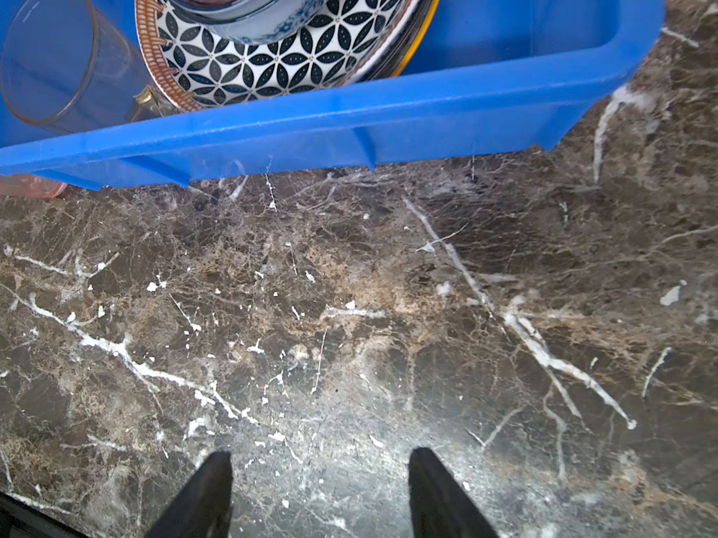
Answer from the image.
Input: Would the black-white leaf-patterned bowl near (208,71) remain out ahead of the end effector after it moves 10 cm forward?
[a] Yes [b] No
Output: a
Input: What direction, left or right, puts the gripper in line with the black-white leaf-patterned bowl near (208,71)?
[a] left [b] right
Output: a
